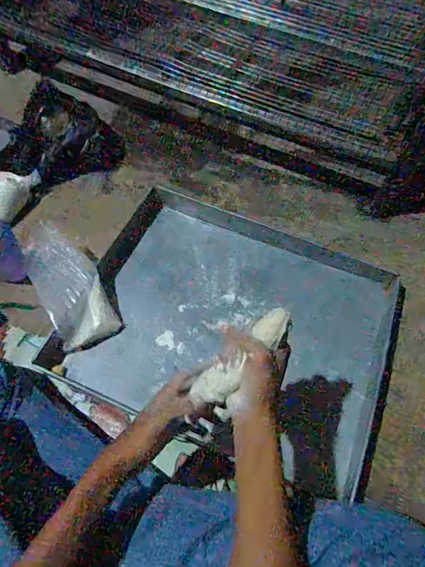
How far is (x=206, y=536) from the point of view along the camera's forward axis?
0.469m

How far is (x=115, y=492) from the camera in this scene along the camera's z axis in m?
0.480

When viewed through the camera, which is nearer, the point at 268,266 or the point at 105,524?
the point at 105,524

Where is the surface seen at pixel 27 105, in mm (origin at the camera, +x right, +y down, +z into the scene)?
(-354, -342, 759)

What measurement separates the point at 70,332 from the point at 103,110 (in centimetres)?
45.5

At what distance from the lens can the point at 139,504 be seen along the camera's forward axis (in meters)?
0.478

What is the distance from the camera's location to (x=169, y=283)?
0.749 m

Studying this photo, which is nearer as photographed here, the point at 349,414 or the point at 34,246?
the point at 349,414

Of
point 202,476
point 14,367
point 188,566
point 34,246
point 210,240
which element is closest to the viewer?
point 188,566

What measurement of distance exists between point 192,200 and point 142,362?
34.1 cm

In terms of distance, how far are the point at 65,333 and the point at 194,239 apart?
30.2cm

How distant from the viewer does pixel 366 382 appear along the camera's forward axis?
634mm

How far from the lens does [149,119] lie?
80.1 cm

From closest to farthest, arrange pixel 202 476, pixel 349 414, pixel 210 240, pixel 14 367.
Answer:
1. pixel 202 476
2. pixel 14 367
3. pixel 349 414
4. pixel 210 240

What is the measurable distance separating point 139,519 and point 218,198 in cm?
57.7

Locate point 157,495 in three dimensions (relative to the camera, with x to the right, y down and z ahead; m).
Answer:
(-0.068, 0.262, 0.488)

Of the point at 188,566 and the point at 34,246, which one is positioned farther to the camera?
the point at 34,246

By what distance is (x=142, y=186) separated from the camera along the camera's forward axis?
804mm

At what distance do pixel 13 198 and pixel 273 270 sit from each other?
52.9 centimetres

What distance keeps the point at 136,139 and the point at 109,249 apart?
252mm

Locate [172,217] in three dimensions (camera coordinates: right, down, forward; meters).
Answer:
(-0.081, -0.134, 0.801)

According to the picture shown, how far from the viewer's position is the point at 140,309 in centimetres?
71.7

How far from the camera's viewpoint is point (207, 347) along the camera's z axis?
0.694m
